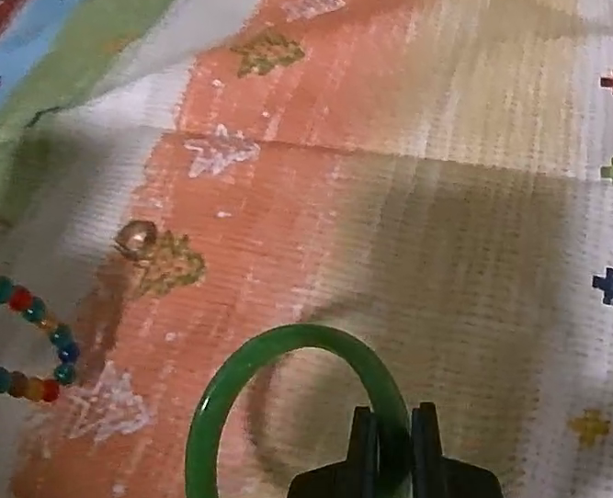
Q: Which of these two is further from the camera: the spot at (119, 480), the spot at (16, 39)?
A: the spot at (16, 39)
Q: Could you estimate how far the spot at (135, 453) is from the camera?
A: 21.1 centimetres
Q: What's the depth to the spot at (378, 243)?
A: 23.5 centimetres
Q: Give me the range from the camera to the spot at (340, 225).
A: 24.4 centimetres
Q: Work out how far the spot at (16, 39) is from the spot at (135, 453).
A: 41.7 centimetres
